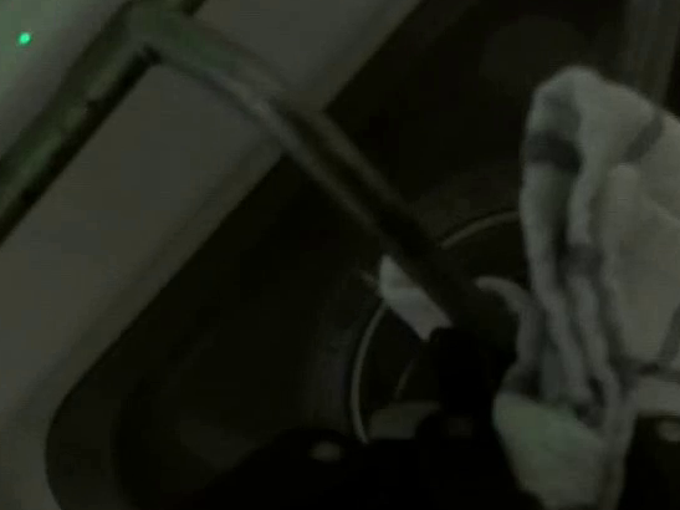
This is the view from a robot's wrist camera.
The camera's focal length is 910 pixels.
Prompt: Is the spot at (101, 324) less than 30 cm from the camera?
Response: yes

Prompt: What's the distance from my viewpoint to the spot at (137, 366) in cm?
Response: Estimated at 21.9 cm.

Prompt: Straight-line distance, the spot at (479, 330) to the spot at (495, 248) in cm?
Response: roughly 10.1 cm

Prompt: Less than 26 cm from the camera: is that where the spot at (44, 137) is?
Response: yes

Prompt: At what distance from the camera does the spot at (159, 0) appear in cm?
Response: The depth is 17.6 cm.

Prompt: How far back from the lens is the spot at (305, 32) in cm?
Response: It's roughly 19.4 cm from the lens.

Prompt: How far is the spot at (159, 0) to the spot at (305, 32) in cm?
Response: 3.2 cm

